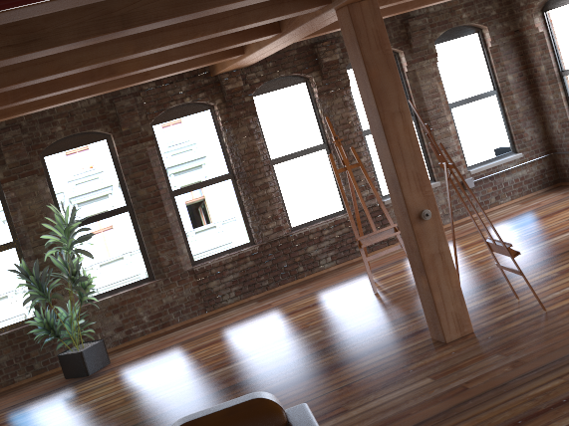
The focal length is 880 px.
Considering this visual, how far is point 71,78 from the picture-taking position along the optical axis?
26.9 ft

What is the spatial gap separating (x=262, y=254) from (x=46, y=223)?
290cm

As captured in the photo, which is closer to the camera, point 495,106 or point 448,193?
point 448,193

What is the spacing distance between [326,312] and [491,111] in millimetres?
5025

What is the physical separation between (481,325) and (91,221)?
581 centimetres

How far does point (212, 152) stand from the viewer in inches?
482

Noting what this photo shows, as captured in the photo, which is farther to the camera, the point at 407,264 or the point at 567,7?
the point at 567,7

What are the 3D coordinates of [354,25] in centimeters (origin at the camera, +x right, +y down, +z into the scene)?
(60, -161, 746)

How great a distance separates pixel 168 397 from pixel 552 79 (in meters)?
7.73

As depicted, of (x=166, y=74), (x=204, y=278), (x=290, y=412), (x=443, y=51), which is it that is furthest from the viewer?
(x=443, y=51)

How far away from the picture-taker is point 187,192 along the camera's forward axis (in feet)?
39.8

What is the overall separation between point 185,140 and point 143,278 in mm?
1935

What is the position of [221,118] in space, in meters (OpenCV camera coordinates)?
(-0.86, -1.29, 12.04)

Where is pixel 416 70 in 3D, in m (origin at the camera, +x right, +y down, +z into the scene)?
(1.96, -2.12, 12.95)

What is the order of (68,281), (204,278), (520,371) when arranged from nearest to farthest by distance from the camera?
(520,371) → (68,281) → (204,278)

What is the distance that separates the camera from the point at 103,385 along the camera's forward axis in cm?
1008

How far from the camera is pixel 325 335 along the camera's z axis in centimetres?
927

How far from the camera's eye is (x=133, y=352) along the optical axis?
11.3 metres

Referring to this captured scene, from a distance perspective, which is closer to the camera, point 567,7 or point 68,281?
point 68,281

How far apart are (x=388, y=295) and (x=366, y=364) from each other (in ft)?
7.63

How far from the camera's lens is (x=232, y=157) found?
12205mm

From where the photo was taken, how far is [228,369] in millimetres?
9136

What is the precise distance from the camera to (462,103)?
13347 millimetres
